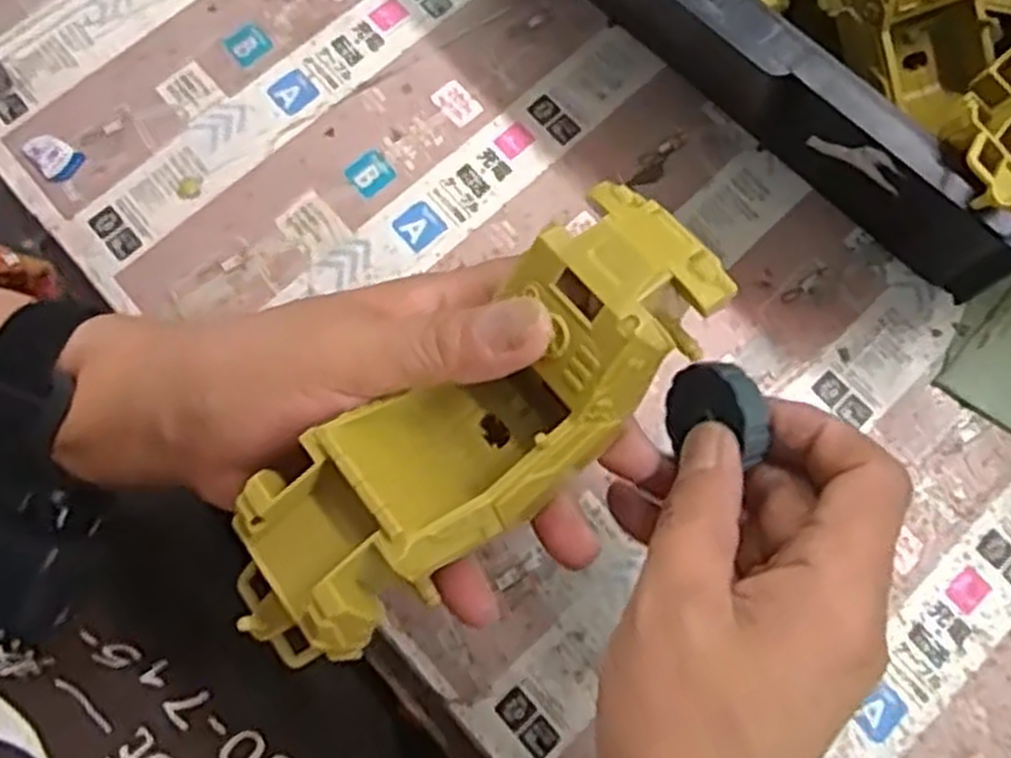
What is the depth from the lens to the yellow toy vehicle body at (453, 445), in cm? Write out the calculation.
Edges: (241, 632), (703, 242)
Actual size parallel to the image plane ≈ 18.2 cm
Apparent size = √((703 - 241)² + (632 - 242)²) = 605 px
Focal length ≈ 880 px
Depth = focal length × actual size / apparent size = 880 × 18.2 / 605 = 26.5 cm
